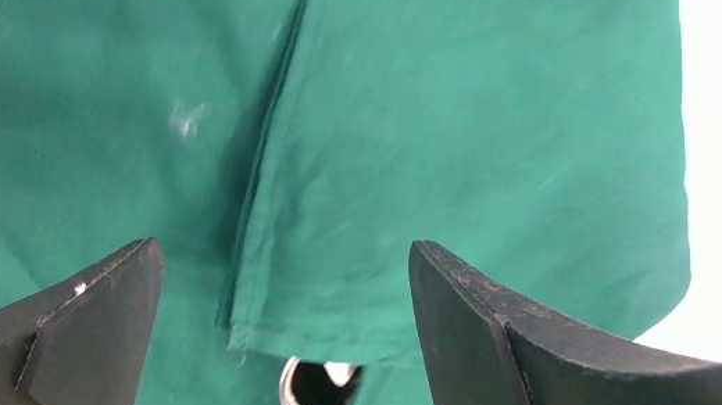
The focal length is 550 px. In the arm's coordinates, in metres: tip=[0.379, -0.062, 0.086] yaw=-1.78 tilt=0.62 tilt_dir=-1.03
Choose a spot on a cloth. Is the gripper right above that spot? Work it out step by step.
Cloth: at (290, 64)
Spot straight below the gripper: (202, 154)
Offset right in the image ~ 0.037 m
Offset up in the image ~ 0.030 m
Image right, in the arm's axes = (cos(yaw), sin(yaw)) = (cos(-1.78), sin(-1.78)) = (-0.208, -0.978)
Image up, in the arm's axes = (-sin(yaw), cos(yaw)) = (0.978, -0.208)
Move = offset right * image right + offset up * image up = 0.037 * (-0.208, -0.978) + 0.030 * (0.978, -0.208) = (0.022, -0.042) m
New position = tip + move = (0.379, -0.062) + (0.022, -0.042) = (0.401, -0.104) m
Distance to move = sqrt(0.022**2 + (-0.042)**2) = 0.047 m
Lined up (within 0.02 m)? 0.047 >= 0.02, so no
